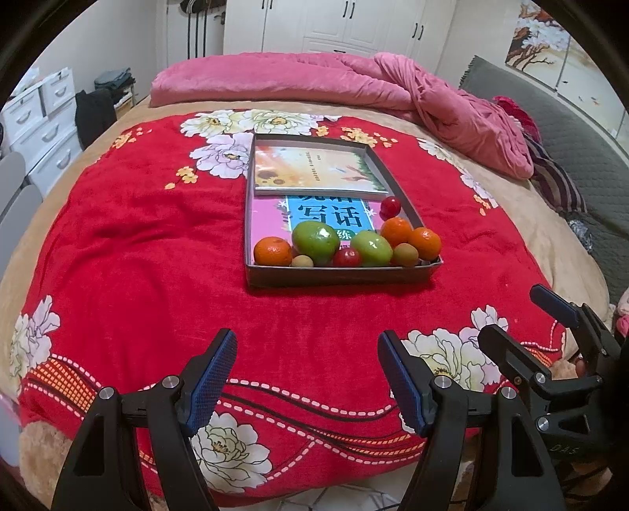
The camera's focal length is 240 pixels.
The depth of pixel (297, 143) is 41 cm.
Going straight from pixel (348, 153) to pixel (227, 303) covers 36 cm.
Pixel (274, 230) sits 29 cm from the camera.
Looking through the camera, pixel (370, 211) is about 34 cm away.
